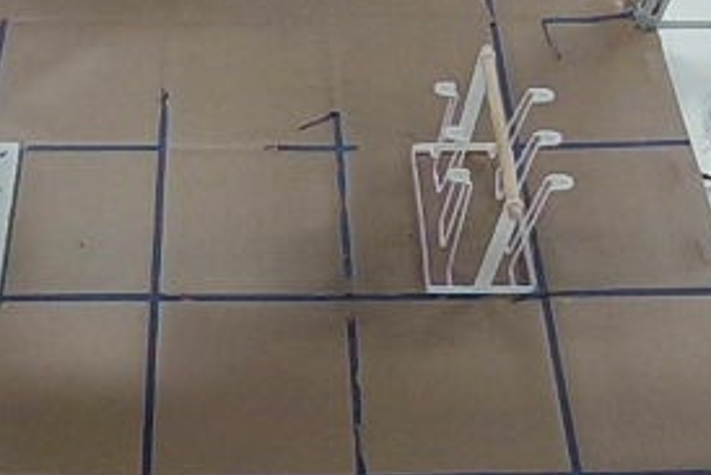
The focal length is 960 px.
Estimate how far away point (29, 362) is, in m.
1.143
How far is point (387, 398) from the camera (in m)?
1.111
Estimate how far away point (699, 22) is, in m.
1.512
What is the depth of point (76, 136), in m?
1.309
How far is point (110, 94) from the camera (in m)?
1.352
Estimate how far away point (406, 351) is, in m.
1.145
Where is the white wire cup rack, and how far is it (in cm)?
(476, 206), 124.7 cm
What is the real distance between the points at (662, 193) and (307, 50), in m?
0.529
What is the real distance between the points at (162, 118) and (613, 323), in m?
0.654
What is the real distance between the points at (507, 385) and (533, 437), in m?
0.069
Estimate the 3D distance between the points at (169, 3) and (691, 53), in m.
0.809
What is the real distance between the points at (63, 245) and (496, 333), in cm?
55.2
